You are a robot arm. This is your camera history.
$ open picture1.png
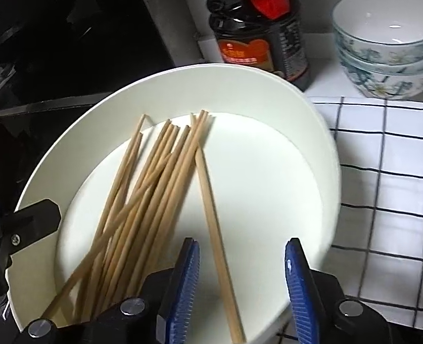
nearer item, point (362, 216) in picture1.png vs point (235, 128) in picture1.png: point (362, 216) in picture1.png
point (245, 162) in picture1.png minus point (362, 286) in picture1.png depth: 80 millimeters
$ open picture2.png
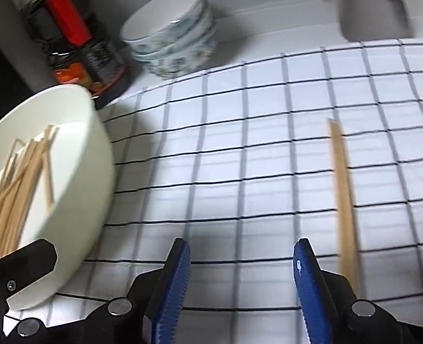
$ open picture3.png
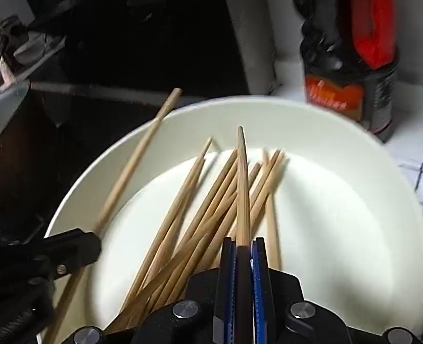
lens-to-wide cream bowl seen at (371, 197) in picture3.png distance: 226 millimeters
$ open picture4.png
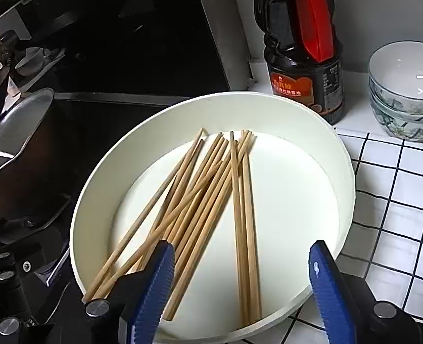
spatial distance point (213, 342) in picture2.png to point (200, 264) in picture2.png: 65 millimeters
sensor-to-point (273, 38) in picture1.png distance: 285 millimeters
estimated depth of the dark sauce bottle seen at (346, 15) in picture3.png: 217 millimeters
